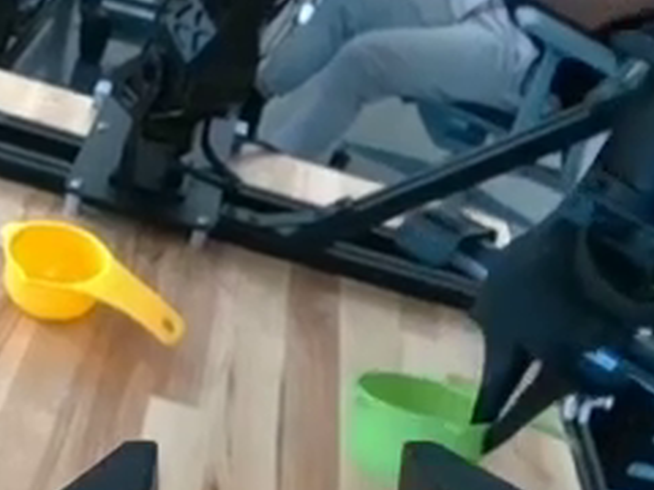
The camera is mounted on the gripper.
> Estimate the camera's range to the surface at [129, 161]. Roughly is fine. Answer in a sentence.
The range from the camera to the surface at [129, 161] is 0.71 m.
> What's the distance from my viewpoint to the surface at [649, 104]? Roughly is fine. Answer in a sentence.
The distance between the lens and the surface at [649, 104] is 0.41 m.
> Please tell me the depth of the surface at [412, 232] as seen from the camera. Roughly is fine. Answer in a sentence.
From the viewpoint of this photo, the surface at [412, 232] is 0.47 m away.
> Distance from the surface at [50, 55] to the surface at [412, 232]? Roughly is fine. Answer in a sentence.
The surface at [50, 55] lies at a distance from the surface at [412, 232] of about 2.27 m.
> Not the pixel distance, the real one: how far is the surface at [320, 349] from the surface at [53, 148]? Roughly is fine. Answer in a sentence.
Taking depth into account, the surface at [320, 349] and the surface at [53, 148] are 0.29 m apart.
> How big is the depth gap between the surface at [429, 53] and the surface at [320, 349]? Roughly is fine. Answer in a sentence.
Relative to the surface at [320, 349], the surface at [429, 53] is further back by 1.49 m.
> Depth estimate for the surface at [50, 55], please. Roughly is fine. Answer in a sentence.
Relative to the camera, the surface at [50, 55] sits at a depth of 2.51 m.
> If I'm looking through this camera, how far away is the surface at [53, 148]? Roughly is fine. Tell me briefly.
The depth at the surface at [53, 148] is 0.75 m.
